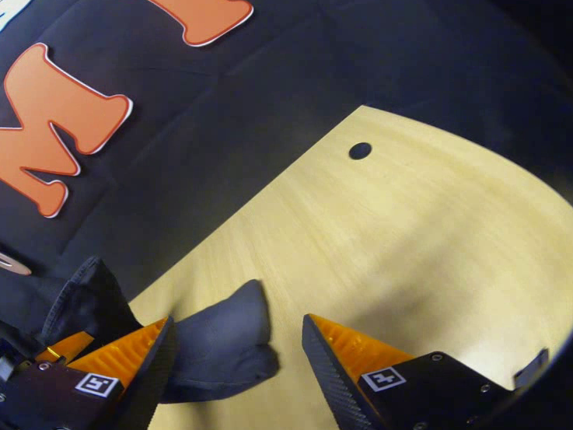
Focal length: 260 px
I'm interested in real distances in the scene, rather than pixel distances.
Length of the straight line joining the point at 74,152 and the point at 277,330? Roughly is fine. Approximately 53 cm
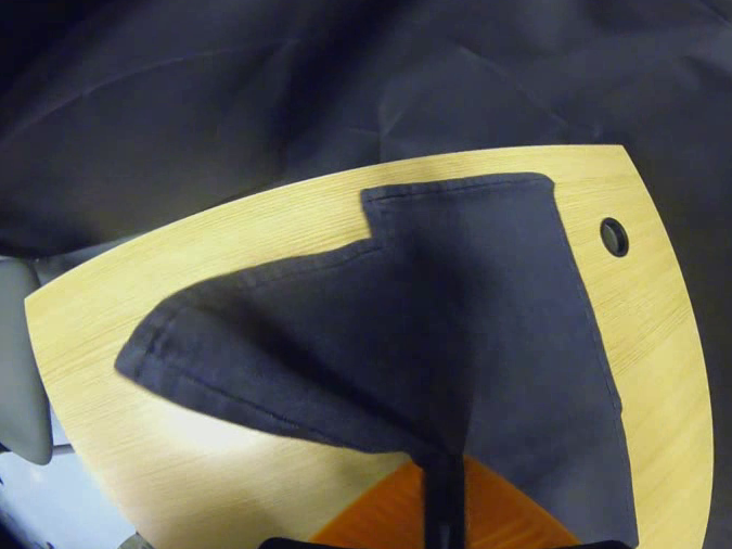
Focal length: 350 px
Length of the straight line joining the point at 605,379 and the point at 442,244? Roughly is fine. Approximately 26 cm
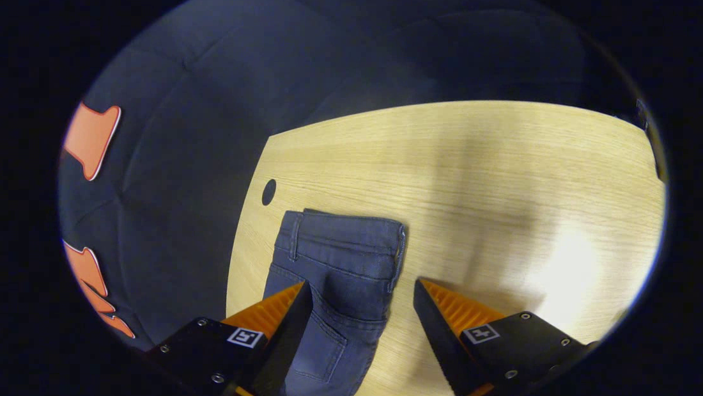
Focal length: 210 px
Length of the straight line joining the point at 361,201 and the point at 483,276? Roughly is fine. Approximately 13 cm
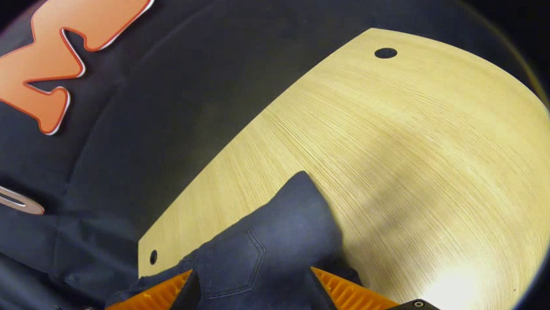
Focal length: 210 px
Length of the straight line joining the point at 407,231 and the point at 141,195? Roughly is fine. Approximately 57 cm
